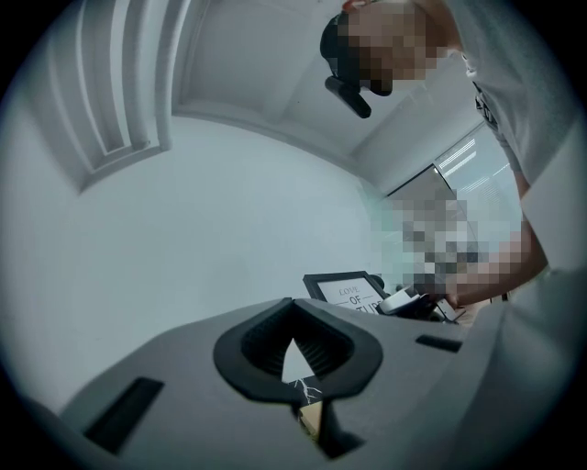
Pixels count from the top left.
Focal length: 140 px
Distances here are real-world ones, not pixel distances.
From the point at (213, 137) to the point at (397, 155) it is 278.7 centimeters.
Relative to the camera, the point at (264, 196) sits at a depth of 86.2 centimeters.
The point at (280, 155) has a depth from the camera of 113.3 centimeters.
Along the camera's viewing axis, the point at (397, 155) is 193.6 centimeters out.
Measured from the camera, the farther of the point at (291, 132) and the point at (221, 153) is the point at (291, 132).
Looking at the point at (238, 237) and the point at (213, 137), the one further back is the point at (213, 137).
